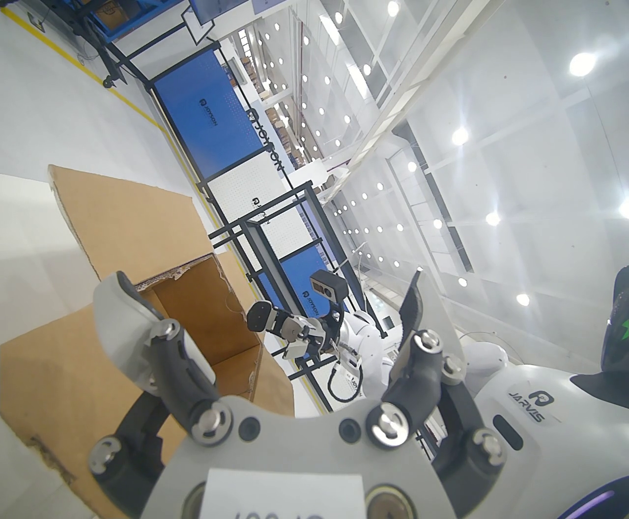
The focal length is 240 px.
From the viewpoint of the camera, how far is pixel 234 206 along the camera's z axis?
3.146 m

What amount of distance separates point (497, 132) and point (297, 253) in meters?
4.059

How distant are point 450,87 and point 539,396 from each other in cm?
553.2

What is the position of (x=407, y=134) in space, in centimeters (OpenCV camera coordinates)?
(240.1, -290.5, 516.6)

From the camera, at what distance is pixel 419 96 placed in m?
4.329

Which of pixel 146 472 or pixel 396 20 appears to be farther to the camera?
pixel 396 20

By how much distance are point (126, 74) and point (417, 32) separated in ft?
14.027

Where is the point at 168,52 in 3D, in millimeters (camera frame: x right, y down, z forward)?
(-1631, -2598, 2703)

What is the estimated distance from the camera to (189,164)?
3.123 metres

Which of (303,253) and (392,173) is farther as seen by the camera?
(392,173)

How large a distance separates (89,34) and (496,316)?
7.782m

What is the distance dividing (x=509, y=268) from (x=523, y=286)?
0.436 meters

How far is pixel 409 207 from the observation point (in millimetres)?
5792

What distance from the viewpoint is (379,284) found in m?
7.041

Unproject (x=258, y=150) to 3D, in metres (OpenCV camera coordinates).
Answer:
(-0.554, -1.480, 3.036)

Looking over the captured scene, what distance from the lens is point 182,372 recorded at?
0.068 metres

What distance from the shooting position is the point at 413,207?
574.1cm

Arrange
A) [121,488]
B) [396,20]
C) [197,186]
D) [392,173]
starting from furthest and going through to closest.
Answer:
[392,173]
[396,20]
[197,186]
[121,488]

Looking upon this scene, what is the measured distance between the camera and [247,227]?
1.055m

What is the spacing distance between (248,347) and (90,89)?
2543 mm

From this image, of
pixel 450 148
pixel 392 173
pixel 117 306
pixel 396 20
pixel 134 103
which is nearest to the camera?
pixel 117 306

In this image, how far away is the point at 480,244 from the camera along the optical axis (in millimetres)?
4818

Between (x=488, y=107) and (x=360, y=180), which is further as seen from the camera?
(x=360, y=180)
